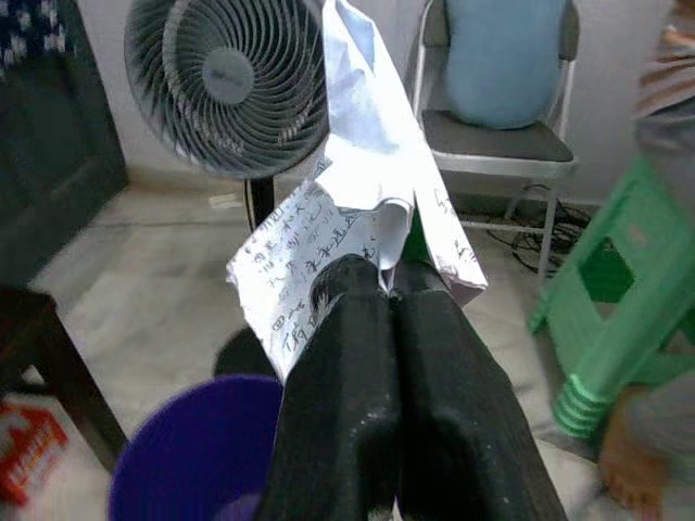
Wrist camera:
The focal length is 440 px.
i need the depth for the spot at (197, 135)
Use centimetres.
58.1 centimetres.
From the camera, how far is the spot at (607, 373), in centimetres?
83.1 centimetres.
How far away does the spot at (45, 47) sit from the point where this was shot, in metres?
1.074 metres.
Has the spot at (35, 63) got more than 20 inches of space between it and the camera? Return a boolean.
True
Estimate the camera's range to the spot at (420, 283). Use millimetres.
84 millimetres.
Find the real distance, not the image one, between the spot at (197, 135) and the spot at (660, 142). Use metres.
0.674 metres.
